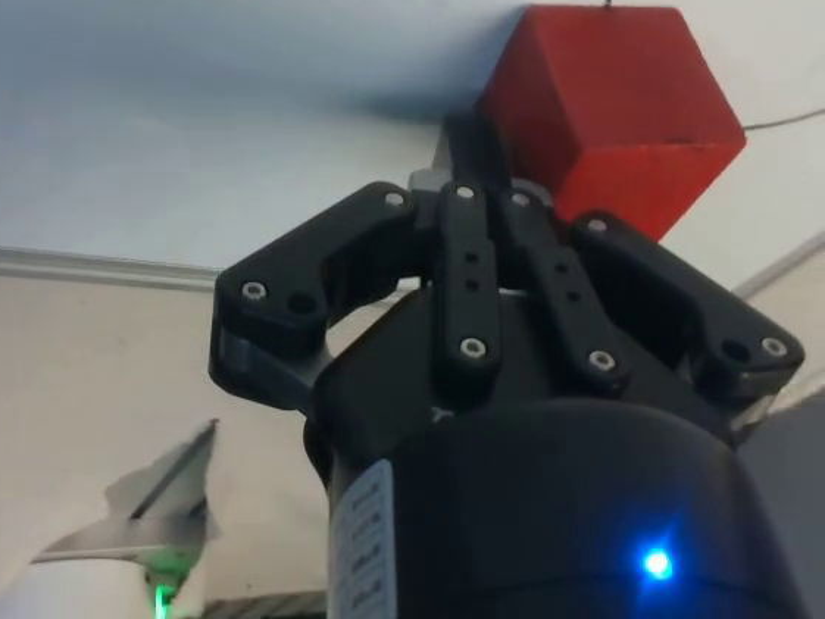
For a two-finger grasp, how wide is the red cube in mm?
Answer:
68
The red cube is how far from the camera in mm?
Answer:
212
